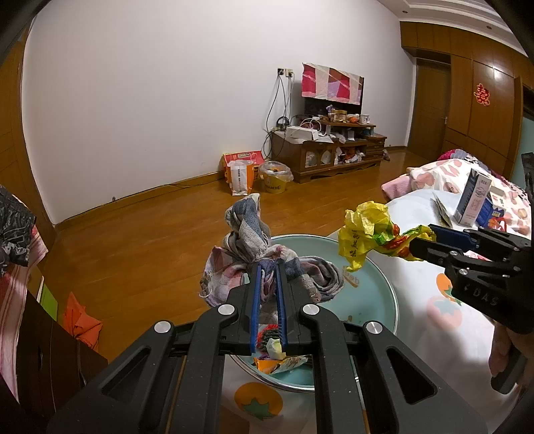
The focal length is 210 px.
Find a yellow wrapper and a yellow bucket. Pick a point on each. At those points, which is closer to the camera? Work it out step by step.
Yellow wrapper: pixel (367, 229), depth ≈ 15.3 cm
Yellow bucket: pixel (273, 184), depth ≈ 162.9 cm
Depths: 15.3 < 162.9
Answer: yellow wrapper
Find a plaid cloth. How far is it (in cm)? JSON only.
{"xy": [247, 244], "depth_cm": 12.9}
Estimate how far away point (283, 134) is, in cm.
178.9
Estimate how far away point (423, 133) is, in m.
2.960
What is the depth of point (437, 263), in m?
0.122
